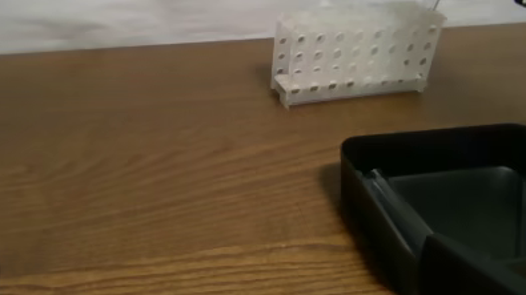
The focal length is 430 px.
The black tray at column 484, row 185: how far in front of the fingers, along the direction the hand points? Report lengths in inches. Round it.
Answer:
9
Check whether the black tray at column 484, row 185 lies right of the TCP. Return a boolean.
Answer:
True
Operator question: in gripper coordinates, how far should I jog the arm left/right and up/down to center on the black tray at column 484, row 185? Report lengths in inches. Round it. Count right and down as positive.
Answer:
9, 6
